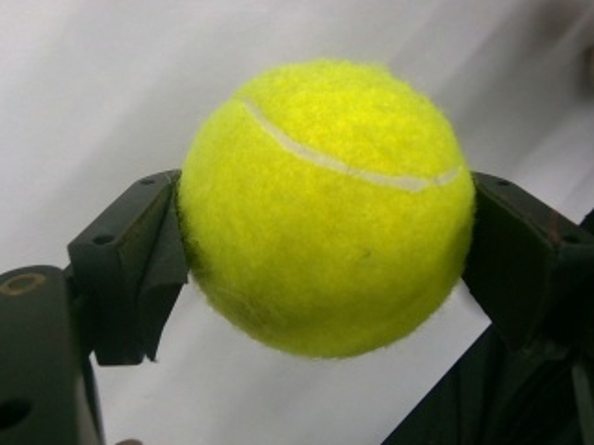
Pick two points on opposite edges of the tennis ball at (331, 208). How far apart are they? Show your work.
Real size ≈ 6.6 cm
Endpoints: (180, 208), (472, 208)
Apparent size = 472 − 180 = 292 px
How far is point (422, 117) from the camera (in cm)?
8.2
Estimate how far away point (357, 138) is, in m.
0.075
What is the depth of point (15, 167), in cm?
15.6
